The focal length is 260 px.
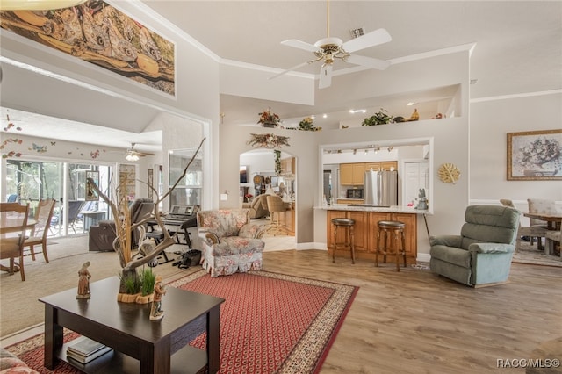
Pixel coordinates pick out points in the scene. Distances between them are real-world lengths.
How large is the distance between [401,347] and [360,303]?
826mm

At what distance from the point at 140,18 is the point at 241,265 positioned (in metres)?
3.69

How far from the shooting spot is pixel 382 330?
2455 millimetres

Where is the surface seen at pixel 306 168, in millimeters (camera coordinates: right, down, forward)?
(566, -413, 5719)

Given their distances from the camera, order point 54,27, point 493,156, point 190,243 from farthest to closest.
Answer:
point 493,156, point 190,243, point 54,27

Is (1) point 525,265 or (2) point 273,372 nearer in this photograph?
(2) point 273,372

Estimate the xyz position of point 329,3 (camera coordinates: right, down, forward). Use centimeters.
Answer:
(63, -235, 336)

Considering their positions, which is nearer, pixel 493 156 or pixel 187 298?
pixel 187 298

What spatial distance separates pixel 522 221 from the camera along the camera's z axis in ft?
20.7

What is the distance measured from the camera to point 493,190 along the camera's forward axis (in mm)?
6512

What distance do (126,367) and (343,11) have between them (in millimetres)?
4408

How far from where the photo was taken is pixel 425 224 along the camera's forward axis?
4676 millimetres

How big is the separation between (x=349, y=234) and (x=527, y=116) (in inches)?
214

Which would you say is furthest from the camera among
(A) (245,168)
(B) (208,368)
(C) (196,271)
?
(A) (245,168)

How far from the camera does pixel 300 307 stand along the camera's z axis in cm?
289

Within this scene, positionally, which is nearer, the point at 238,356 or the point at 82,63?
the point at 238,356

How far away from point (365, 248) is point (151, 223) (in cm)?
417

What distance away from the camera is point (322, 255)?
5.14m

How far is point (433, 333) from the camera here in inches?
94.8

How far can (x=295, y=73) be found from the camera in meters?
5.46

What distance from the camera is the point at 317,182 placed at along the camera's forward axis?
5.72 metres

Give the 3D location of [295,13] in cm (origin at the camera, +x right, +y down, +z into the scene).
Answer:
(20, -235, 355)

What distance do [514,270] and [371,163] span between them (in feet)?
14.8
